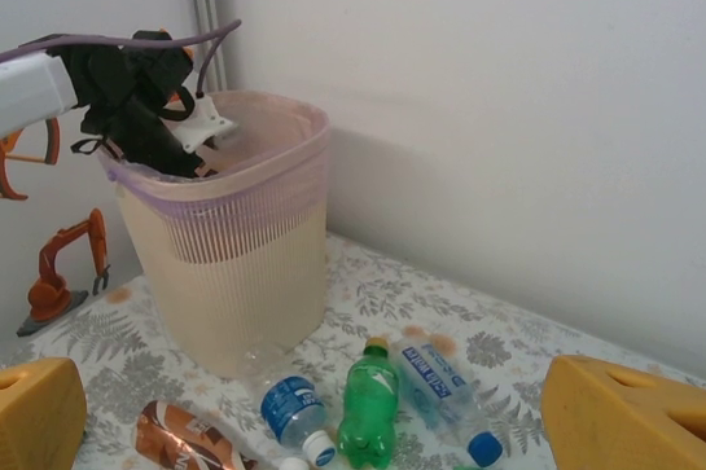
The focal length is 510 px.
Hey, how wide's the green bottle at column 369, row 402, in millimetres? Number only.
60
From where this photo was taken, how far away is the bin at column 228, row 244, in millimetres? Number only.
546
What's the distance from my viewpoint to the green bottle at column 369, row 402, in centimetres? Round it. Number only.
55
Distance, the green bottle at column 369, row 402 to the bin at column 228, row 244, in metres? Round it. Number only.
0.23
